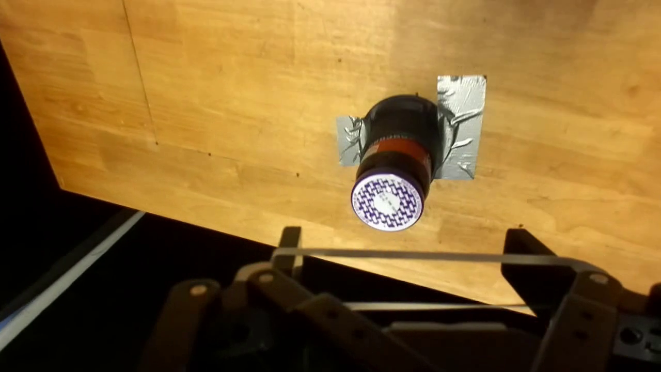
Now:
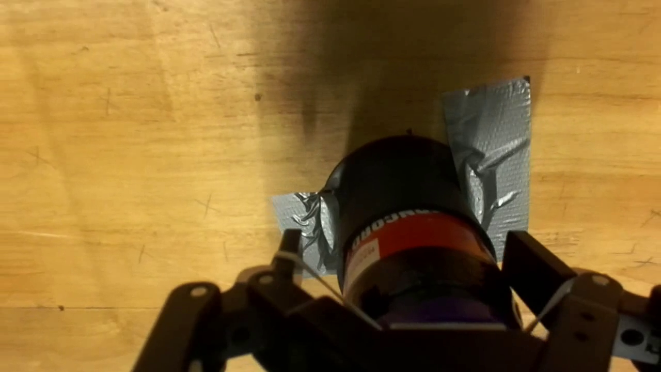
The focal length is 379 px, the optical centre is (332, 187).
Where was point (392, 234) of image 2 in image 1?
[386, 143]
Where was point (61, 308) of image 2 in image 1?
[209, 154]
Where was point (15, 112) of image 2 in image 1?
[215, 44]
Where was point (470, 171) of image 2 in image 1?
[446, 122]
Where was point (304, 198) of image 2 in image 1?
[353, 119]
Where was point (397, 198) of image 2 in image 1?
[395, 126]
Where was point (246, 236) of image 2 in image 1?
[317, 134]
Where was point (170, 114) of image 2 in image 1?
[293, 60]
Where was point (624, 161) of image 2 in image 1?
[535, 134]
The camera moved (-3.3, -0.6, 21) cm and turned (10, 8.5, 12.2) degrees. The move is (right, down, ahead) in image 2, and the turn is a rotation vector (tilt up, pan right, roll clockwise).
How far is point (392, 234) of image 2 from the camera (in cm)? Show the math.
In image 1: (386, 143)
Lens distortion: small
With the camera's turn undone = (386, 143) rotated by (-10, -8.5, -12.2) degrees = (326, 205)
Parallax in x = 326 - 392 = -66 px
Pixels from centre = 326 - 332 = -6 px
Depth = (focal length * move right - pixels from centre * move ahead) / parallax = (379 * (-3.3) - (-6) * 21) / (-66) = (-1250.7 - (-126)) / (-66) = -1124.7 / (-66) = 17.0 cm
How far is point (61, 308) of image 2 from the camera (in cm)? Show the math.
In image 1: (209, 154)
Lens distortion: small
With the camera's turn undone = (209, 154) rotated by (-10, -8.5, -12.2) degrees = (145, 255)
Parallax in x = 145 - 61 = 84 px
Pixels from centre = 145 - 332 = -187 px
Depth = (focal length * move right - pixels from centre * move ahead) / parallax = (379 * (-3.3) - (-187) * 21) / 84 = (-1250.7 - (-3927)) / 84 = 2676.3 / 84 = 31.9 cm
